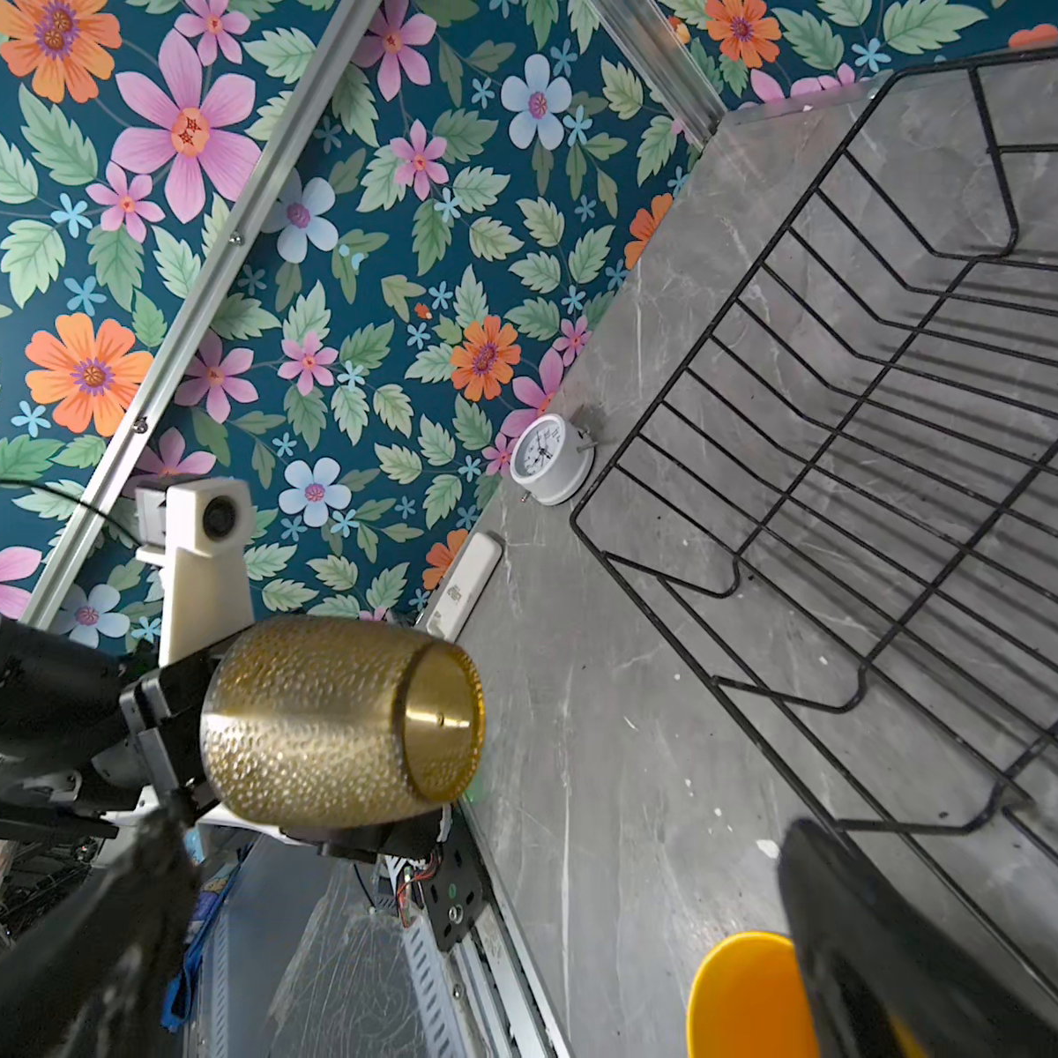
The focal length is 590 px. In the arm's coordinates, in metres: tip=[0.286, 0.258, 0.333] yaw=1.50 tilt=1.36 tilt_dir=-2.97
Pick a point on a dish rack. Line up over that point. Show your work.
Dish rack: at (948, 472)
Going straight down, the gripper lands at: (1045, 1016)
Error right in the picture ≈ 0.090 m, after correcting for the viewing angle (in raw pixels, the point is left of the landing spot)
Error up in the picture ≈ 0.235 m
Picture right, in the arm's axes = (cos(yaw), sin(yaw)) = (cos(1.50), sin(1.50)) = (0.071, 0.997)
Picture up, in the arm's axes = (-sin(yaw), cos(yaw)) = (-0.997, 0.071)
Move = error right * picture right + error up * picture up = 0.090 * (0.071, 0.997) + 0.235 * (-0.997, 0.071) = (-0.228, 0.106) m
Goal = tip + move = (0.286, 0.258) + (-0.228, 0.106) = (0.058, 0.364) m
Length of the move = sqrt((-0.228)^2 + 0.106^2) = 0.251 m
Lined up before the move (within 0.02 m)? 0.251 >= 0.02, so no
